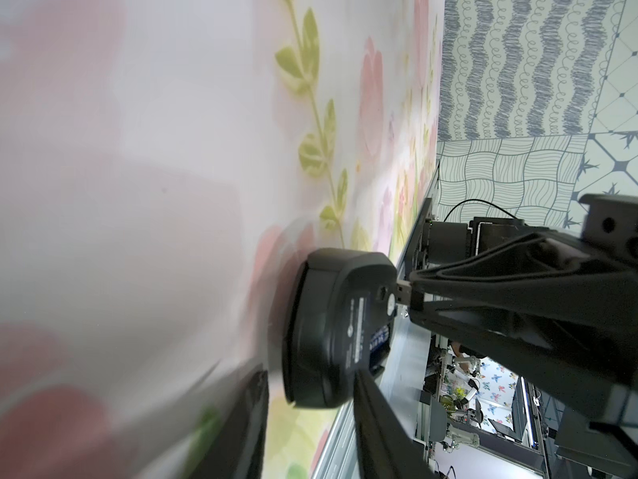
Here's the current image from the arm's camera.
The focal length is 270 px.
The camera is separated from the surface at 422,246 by 400 millimetres.
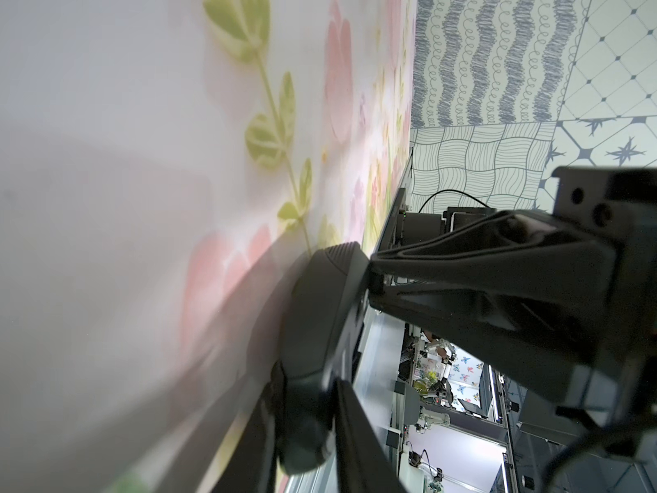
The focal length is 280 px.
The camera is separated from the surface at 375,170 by 291 millimetres.
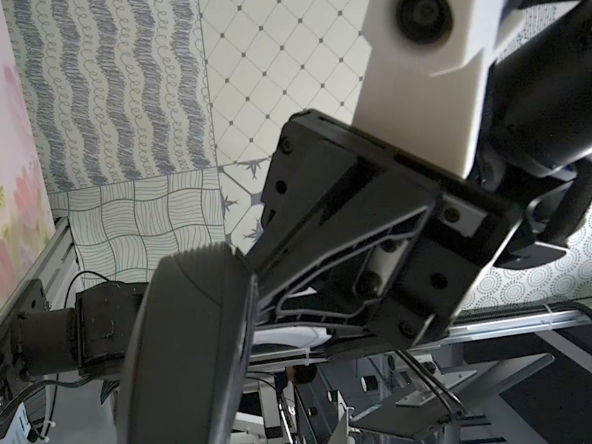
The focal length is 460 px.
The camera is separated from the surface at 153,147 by 729 millimetres.
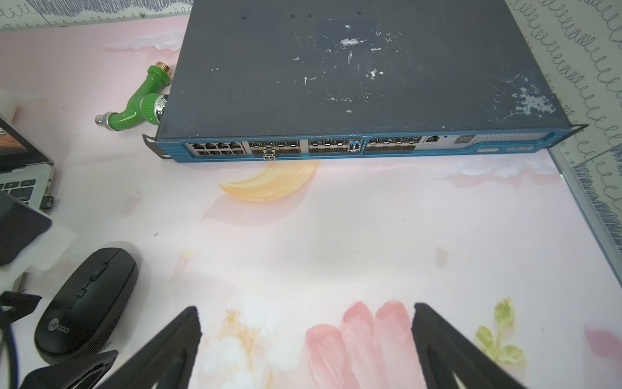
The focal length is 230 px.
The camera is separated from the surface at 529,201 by 264 millimetres.
